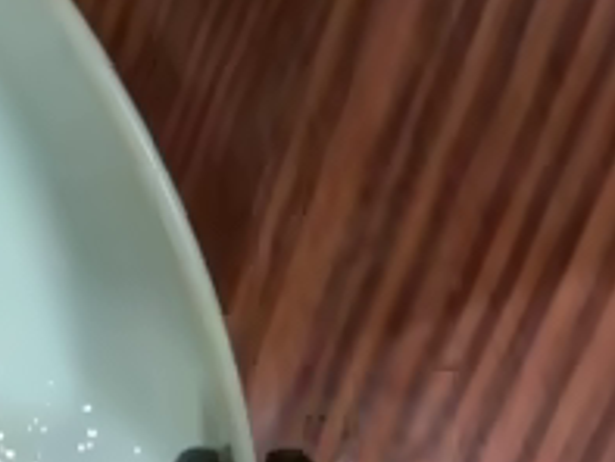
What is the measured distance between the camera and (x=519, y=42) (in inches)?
3.89

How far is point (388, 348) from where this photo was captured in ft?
0.368

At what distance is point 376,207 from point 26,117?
0.038m

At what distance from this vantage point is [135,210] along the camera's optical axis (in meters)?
0.108

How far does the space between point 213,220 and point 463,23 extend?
33 mm

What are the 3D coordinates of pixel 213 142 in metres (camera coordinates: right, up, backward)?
(-0.010, 0.009, -0.104)

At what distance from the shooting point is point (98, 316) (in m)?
0.113

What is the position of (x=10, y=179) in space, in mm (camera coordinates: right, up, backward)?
(-32, 6, -108)

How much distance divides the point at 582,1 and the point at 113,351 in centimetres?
6.2

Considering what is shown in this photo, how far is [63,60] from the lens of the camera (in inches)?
4.00

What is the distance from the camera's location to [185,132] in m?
0.103

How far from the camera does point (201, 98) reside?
10.2 centimetres

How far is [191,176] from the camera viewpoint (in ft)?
0.345

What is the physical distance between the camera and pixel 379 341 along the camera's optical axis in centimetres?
11.2

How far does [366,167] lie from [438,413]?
0.030 m

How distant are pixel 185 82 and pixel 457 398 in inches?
1.79

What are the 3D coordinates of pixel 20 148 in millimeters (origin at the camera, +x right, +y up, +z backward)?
(-31, 9, -107)

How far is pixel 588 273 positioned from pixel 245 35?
4.3 centimetres
